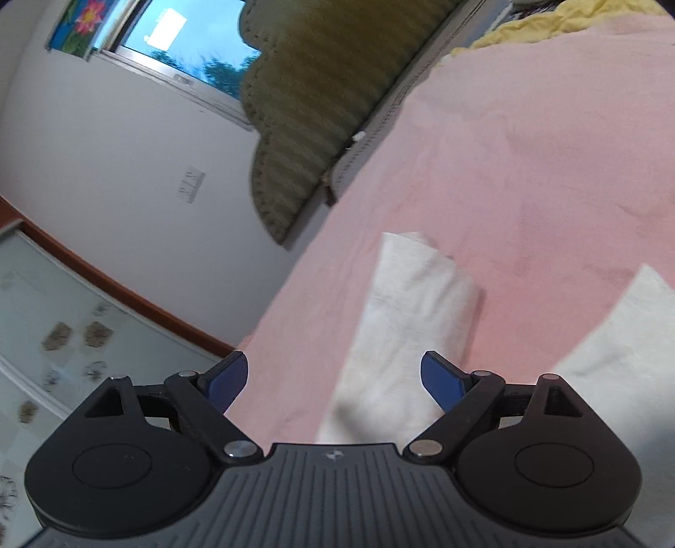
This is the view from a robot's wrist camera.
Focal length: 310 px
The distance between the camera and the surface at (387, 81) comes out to 114.6 cm.
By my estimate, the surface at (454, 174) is 31.4 cm from the camera.
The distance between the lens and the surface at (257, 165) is 132.8 cm.
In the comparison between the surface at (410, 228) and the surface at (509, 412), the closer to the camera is the surface at (509, 412).
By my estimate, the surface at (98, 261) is 154.6 cm from the camera.
